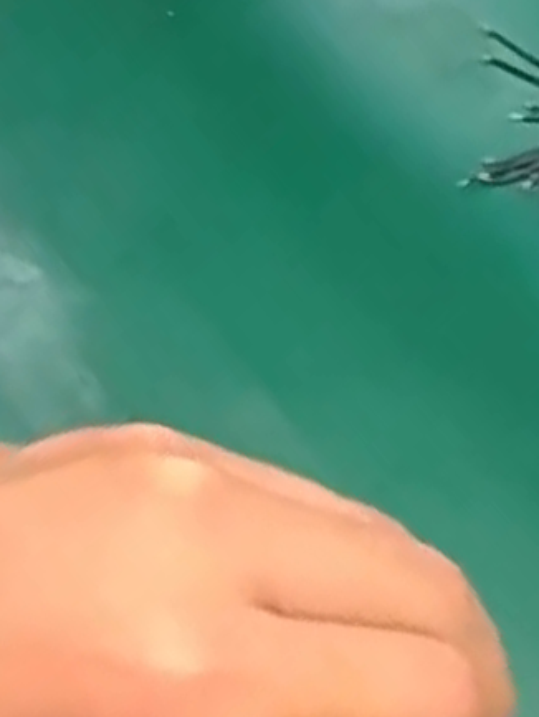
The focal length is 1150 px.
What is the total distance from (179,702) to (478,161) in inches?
11.77

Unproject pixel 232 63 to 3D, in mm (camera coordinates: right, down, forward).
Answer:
(-14, -113, 436)

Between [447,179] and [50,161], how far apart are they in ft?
0.473

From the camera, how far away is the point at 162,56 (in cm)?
44.1

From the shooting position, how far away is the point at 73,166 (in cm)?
41.8

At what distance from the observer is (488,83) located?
428mm

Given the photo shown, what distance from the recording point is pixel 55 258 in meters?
0.401

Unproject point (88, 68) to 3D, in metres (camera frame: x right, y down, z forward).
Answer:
(-0.070, -0.112, 0.440)

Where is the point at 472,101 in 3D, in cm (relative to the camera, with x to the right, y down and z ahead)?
(7.6, -9.7, 42.5)

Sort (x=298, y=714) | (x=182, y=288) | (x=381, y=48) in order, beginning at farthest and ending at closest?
(x=381, y=48), (x=182, y=288), (x=298, y=714)

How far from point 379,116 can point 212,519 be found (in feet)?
0.921

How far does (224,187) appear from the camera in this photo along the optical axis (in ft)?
1.337

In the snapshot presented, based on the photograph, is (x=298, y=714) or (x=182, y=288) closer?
(x=298, y=714)

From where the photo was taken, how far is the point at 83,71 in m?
0.440

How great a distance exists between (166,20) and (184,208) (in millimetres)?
96

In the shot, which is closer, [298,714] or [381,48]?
[298,714]

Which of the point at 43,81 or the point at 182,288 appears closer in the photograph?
the point at 182,288

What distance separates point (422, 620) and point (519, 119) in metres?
0.282

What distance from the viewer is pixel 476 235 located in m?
0.396

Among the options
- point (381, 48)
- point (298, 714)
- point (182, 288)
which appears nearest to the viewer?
point (298, 714)

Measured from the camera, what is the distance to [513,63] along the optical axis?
43.6cm

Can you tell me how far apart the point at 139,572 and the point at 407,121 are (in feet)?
0.963

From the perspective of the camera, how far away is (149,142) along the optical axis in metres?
0.420
